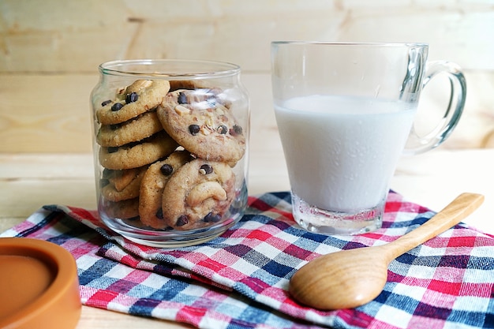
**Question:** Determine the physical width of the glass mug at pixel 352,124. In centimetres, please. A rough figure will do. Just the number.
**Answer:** 11

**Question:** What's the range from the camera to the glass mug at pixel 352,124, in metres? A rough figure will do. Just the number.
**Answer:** 0.50

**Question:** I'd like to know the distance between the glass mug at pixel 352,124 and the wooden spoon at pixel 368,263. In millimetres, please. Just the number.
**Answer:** 90

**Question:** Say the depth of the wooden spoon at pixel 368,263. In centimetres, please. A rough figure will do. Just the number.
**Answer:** 46

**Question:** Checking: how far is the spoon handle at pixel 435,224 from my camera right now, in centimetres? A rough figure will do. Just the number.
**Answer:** 52

